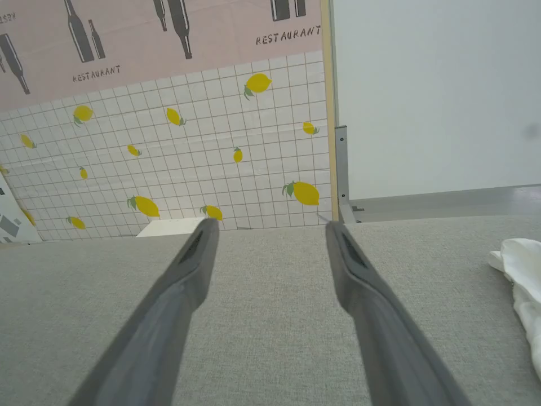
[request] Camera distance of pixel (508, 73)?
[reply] 86.2 cm
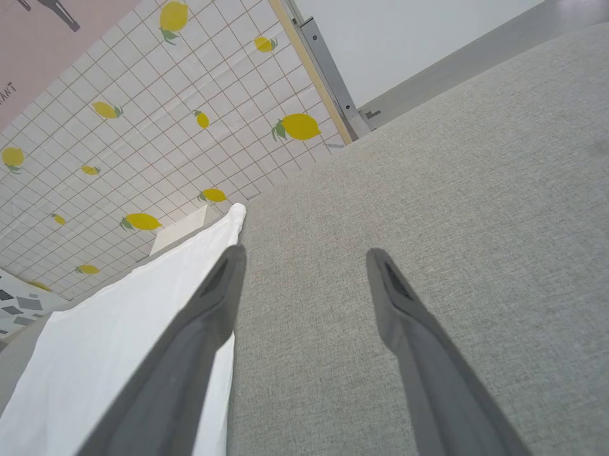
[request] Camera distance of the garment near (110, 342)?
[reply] 33.2 cm
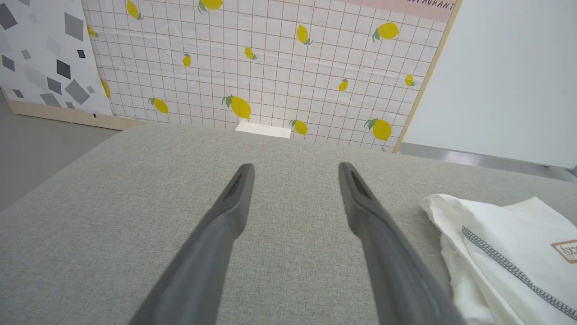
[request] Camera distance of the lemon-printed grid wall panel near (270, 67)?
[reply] 83.4 cm
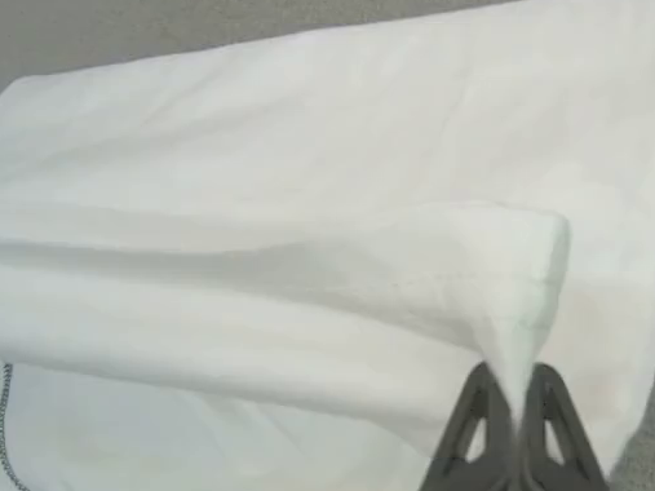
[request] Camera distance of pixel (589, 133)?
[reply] 17.8 cm
